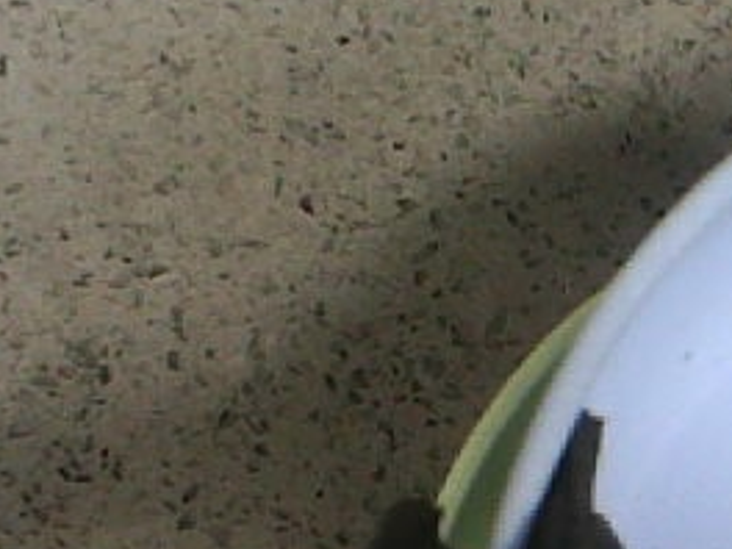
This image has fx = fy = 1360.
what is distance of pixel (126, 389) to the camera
0.217 m

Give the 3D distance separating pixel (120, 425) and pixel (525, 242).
0.071 m

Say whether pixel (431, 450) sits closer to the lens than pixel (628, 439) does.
Nope

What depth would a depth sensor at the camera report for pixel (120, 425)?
0.215 m

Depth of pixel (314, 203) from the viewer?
0.225 m

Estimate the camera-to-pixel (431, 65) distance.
0.232 m

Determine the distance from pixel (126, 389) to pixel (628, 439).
0.092 m

